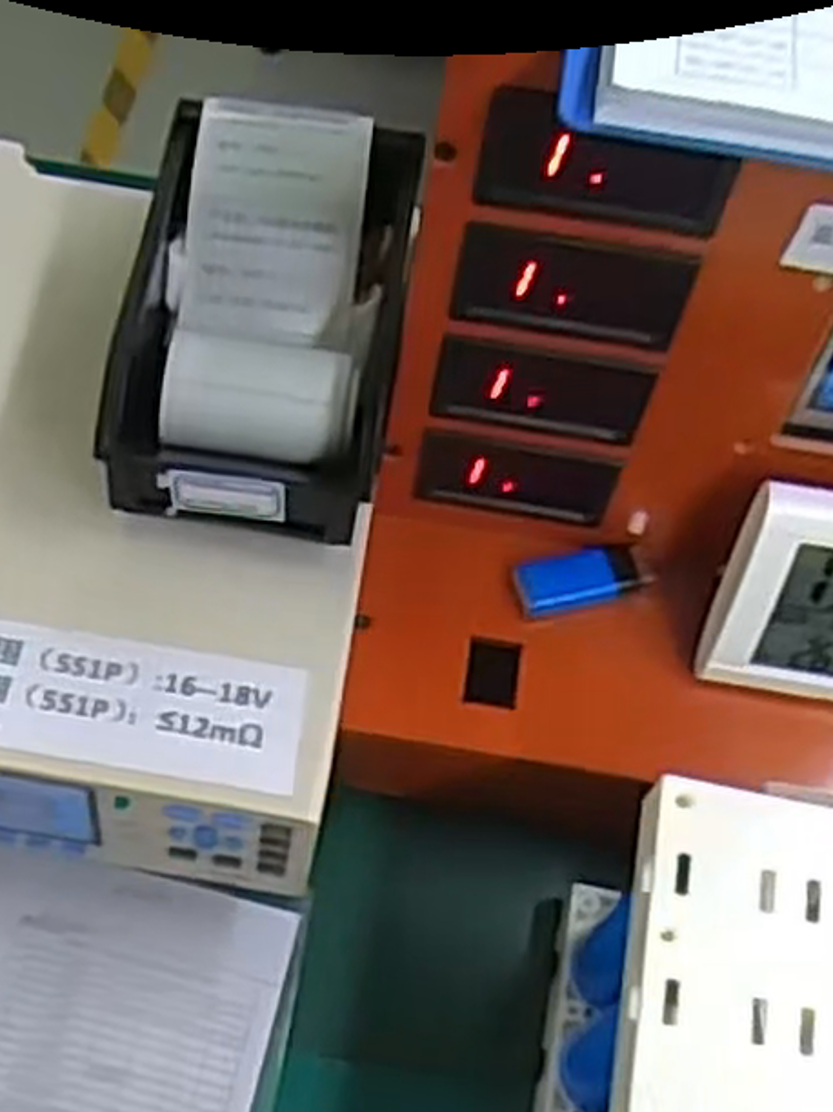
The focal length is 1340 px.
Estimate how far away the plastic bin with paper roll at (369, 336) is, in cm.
54.7
